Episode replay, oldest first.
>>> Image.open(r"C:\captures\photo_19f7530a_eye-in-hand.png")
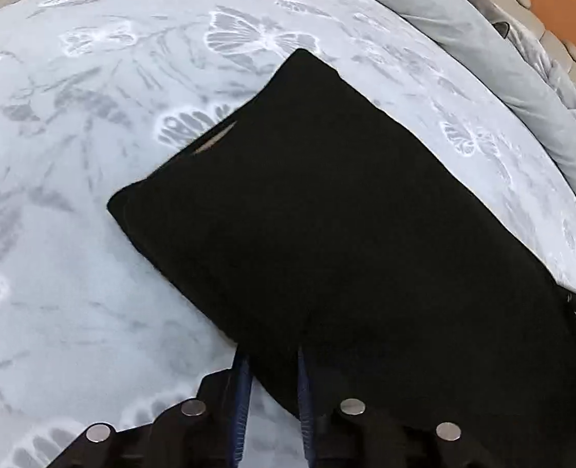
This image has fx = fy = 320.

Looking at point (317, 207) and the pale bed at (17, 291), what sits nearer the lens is the pale bed at (17, 291).
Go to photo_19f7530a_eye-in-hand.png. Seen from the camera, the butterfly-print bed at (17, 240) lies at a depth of one hundred three millimetres.
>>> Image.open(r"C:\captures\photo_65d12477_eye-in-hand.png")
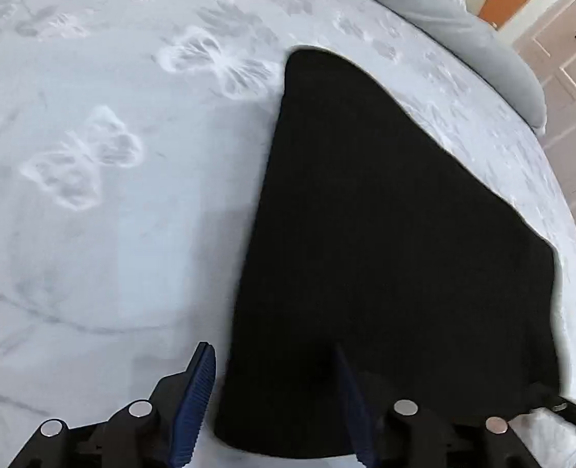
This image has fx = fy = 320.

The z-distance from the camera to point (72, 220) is one hundred thirty-eight millimetres.
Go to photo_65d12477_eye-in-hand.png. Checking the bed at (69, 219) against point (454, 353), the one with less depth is the bed at (69, 219).
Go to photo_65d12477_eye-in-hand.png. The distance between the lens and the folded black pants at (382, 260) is one hundred eighty-one millimetres.
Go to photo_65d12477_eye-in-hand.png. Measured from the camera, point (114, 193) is one hundred fifty-five millimetres away.
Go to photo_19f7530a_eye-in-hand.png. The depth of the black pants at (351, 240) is one hundred fifty-two millimetres.
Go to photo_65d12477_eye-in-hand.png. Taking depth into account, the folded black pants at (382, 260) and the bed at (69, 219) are one hundred seventy-seven millimetres apart.
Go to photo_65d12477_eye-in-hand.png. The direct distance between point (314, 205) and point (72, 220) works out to one hundred thirty-five millimetres.
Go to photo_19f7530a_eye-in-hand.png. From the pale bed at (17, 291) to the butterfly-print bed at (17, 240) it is twenty-five millimetres.
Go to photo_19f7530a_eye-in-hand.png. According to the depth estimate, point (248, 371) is one hundred six millimetres from the camera.
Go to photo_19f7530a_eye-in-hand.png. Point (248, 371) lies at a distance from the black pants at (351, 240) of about seventy-nine millimetres.
